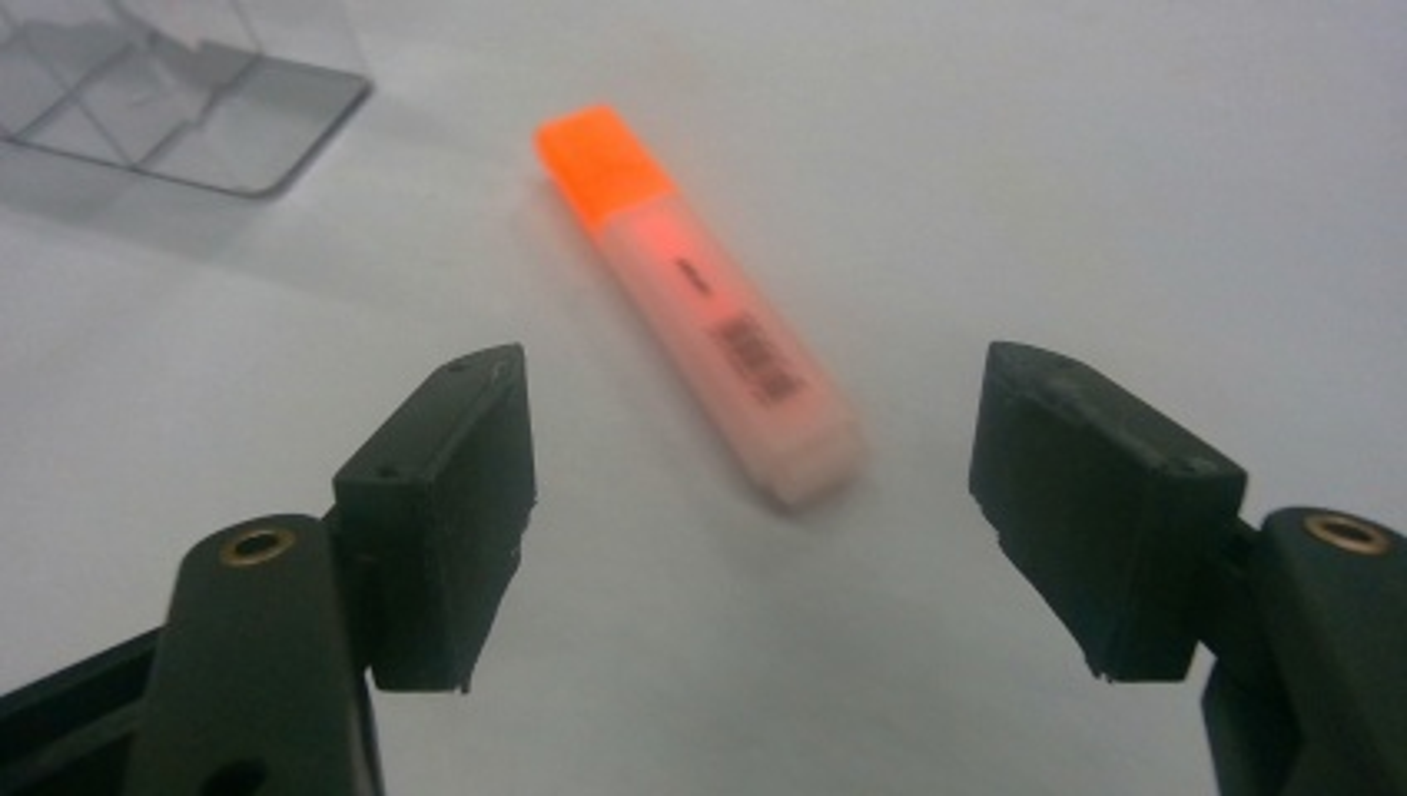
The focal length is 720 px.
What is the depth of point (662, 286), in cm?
16.2
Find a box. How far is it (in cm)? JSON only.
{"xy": [184, 101], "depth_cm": 17.1}
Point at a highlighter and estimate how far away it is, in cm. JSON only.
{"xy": [698, 300], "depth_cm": 15.9}
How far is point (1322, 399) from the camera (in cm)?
16.5
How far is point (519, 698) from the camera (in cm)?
12.9
